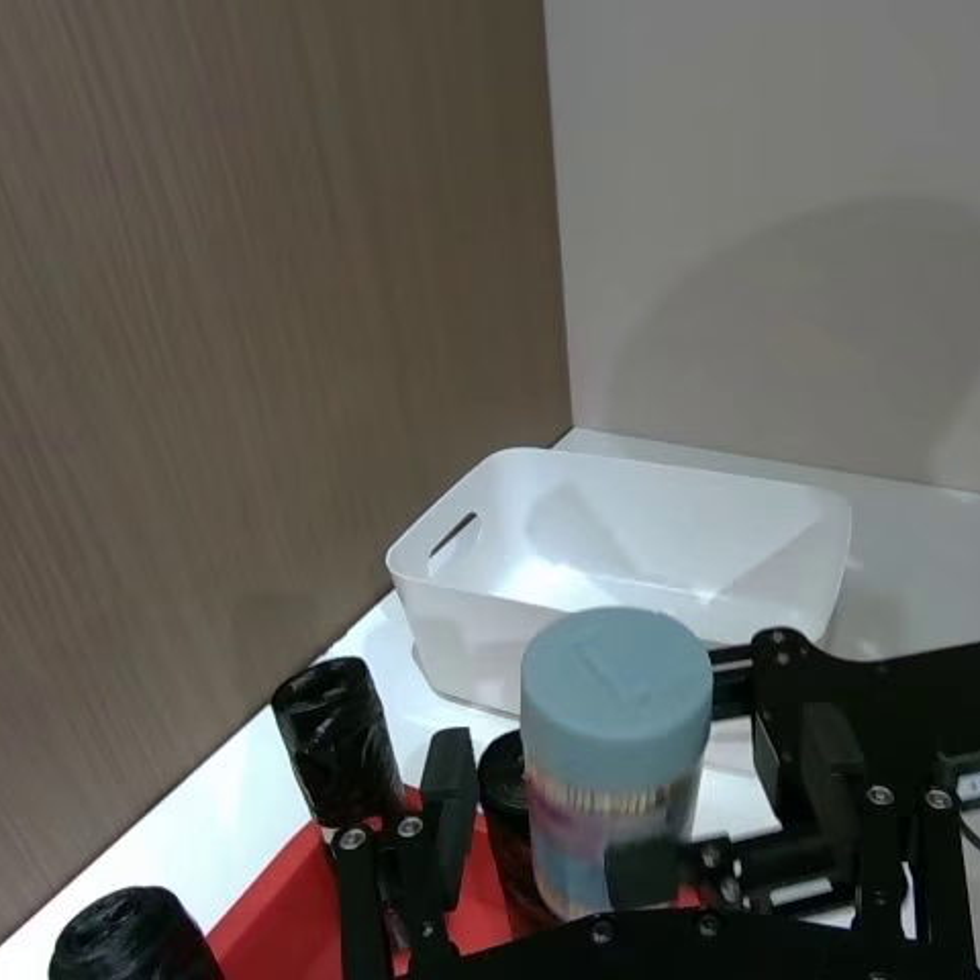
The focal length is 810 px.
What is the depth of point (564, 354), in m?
0.920
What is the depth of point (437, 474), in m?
0.739
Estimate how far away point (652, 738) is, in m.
0.184
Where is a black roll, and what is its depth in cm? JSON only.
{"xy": [137, 934], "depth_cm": 28.0}
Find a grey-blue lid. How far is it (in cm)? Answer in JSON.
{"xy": [613, 678], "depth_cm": 19.8}
